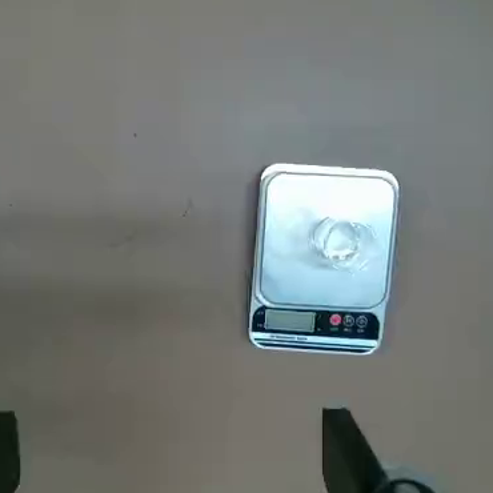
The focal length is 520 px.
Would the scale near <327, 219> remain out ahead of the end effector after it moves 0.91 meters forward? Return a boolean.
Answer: False
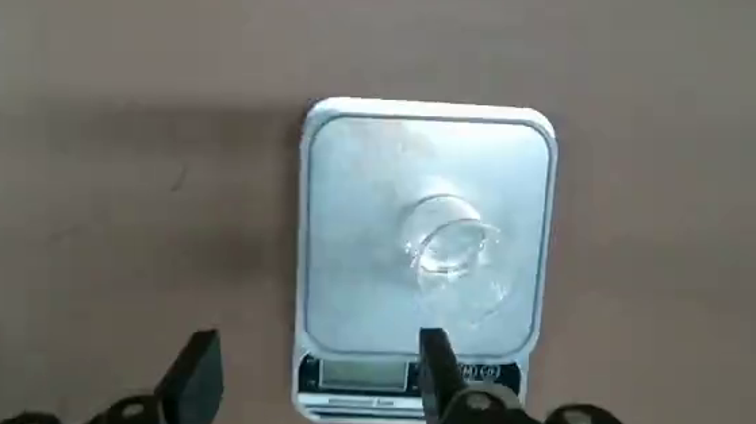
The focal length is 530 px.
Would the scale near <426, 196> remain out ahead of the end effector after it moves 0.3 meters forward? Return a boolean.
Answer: False
